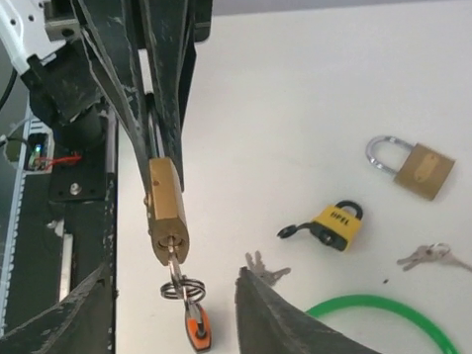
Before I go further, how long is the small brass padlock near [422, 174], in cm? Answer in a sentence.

Judging from the image, the small brass padlock near [422, 174] is about 10.2 cm long.

